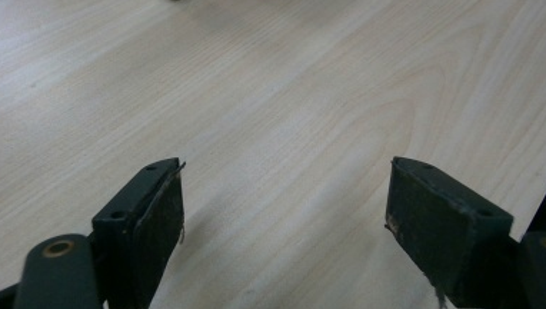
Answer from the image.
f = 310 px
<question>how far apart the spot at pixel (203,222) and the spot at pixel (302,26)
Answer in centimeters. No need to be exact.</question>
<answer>12 centimeters.</answer>
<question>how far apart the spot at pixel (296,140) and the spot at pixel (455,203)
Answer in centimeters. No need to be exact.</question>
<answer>7 centimeters.</answer>
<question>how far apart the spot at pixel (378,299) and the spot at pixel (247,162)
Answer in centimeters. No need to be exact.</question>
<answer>7 centimeters.</answer>
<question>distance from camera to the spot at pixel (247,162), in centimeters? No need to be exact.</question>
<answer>13 centimeters.</answer>
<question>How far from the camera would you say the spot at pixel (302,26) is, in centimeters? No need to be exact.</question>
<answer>17 centimeters.</answer>
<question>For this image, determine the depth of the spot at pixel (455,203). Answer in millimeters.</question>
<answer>69 millimeters.</answer>
